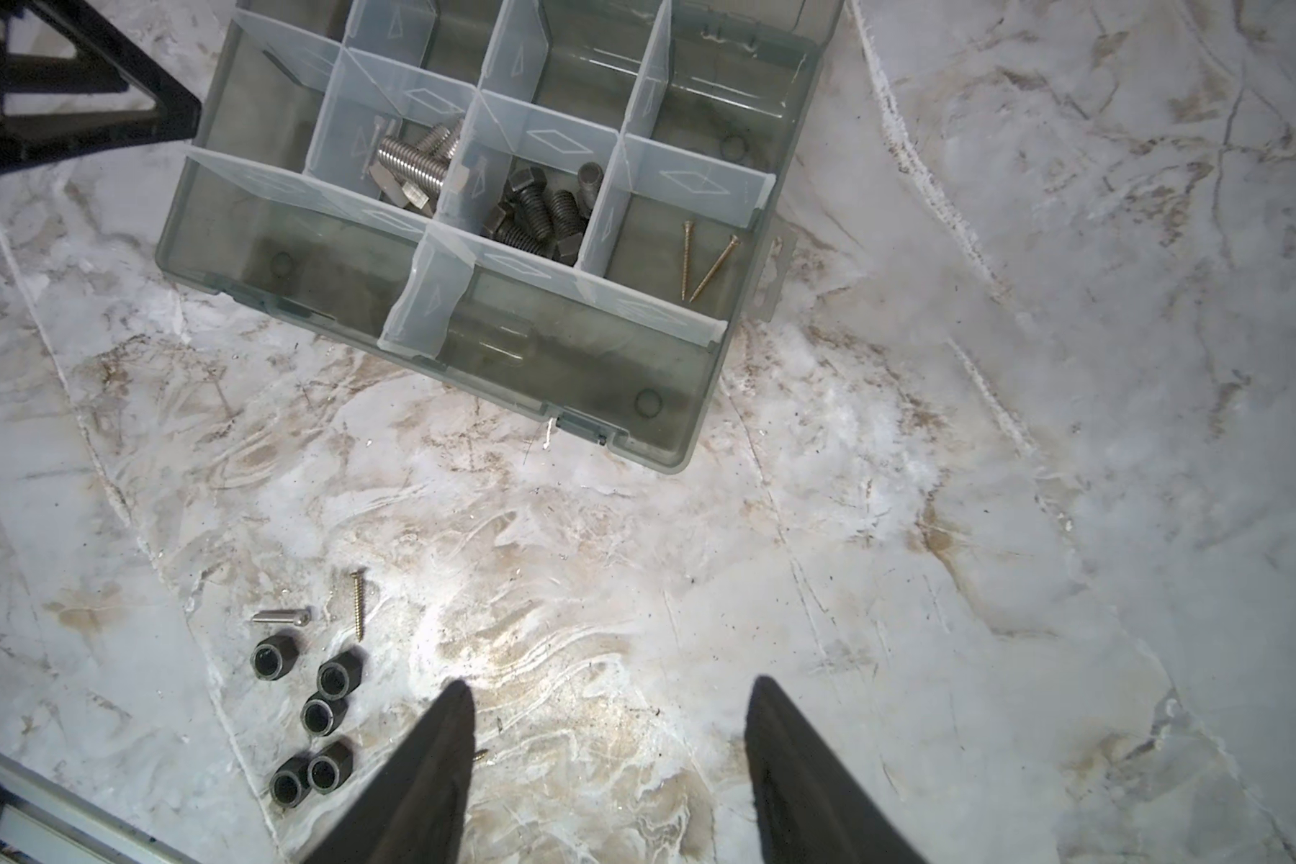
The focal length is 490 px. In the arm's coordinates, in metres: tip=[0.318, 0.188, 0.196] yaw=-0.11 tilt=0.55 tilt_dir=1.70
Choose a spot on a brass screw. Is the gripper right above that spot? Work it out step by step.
Brass screw: pixel (734, 241)
Where the gripper would land: (651, 548)
Gap right in the picture ≈ 0.046 m
Gap up in the picture ≈ 0.157 m
Picture right, in the arm's axes = (cos(yaw), sin(yaw)) = (cos(-0.11), sin(-0.11)) = (0.994, -0.110)
Picture up, in the arm's axes = (-sin(yaw), cos(yaw)) = (0.110, 0.994)
Move = gap right · picture right + gap up · picture up = 0.046 · (0.994, -0.110) + 0.157 · (0.110, 0.994) = (0.063, 0.151) m
New position = tip + move = (0.318, 0.188) + (0.063, 0.151) = (0.381, 0.339) m
Distance to move = √(0.063² + 0.151²) = 0.164 m
Lined up (within 0.02 m)? 0.164 ≥ 0.02, so no
